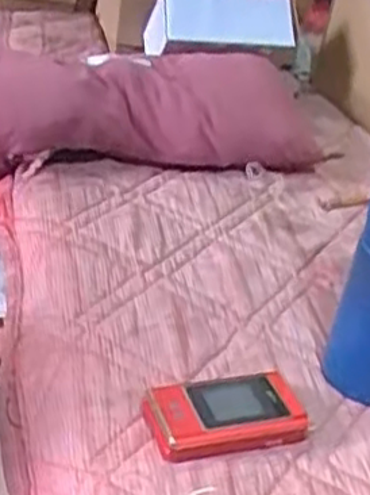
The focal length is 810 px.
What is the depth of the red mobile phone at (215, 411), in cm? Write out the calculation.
Edge pixels: (148, 426), (299, 400)
Physical size parallel to the image plane ≈ 10.4 cm
Apparent size = √((299 - 148)² + (426 - 400)²) = 153 px
Distance = focal length × physical size / apparent size = 810 × 10.4 / 153 = 55.1 cm
